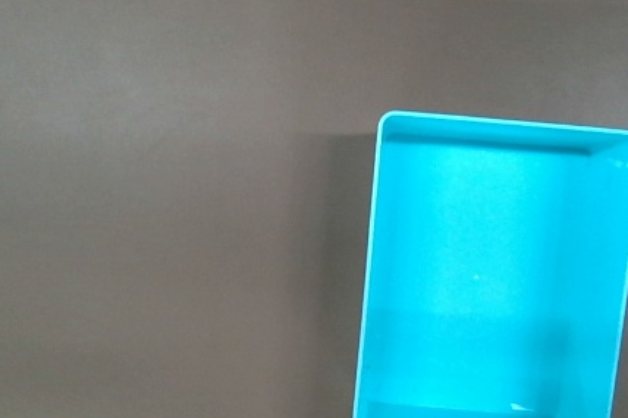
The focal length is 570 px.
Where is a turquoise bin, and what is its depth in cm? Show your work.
Pixel: (506, 219)
Opposite edges: (366, 280), (625, 302)
Apparent span = sqrt((625 - 366)^2 + (302 - 280)^2) = 260 px
Real span ≈ 25.9 cm
Distance from the camera = focal length * real span / apparent span = 570 * 25.9 / 260 = 56.8 cm
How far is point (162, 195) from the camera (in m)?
0.621
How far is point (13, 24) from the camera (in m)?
0.607
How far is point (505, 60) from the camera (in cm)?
60.0
